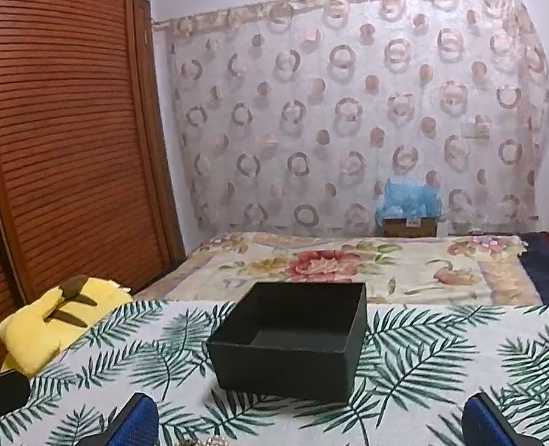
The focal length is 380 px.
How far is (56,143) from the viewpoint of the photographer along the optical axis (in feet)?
3.279

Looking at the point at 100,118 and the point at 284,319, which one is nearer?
the point at 284,319

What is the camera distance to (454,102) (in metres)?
1.891

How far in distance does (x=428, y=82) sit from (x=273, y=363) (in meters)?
2.063

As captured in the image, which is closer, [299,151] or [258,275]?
[258,275]

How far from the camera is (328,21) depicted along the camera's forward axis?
1.986m

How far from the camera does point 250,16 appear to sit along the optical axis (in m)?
2.099

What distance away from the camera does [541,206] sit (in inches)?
72.73

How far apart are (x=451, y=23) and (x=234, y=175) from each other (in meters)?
1.628

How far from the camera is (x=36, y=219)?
36.15 inches

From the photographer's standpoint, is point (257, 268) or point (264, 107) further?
point (264, 107)

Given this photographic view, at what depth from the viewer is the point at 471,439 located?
88 millimetres

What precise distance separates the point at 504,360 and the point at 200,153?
2.317m

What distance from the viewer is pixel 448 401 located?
10.36 inches

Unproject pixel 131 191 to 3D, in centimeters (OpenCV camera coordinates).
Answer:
(-54.1, -13.4, 135.6)

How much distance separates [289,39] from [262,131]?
0.605 meters

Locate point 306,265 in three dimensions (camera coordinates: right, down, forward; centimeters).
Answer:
(11.5, 15.4, 136.0)

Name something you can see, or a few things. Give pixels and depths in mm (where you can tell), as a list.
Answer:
- open black box (292, 340)
- floral bed cover (349, 264): 1311 mm
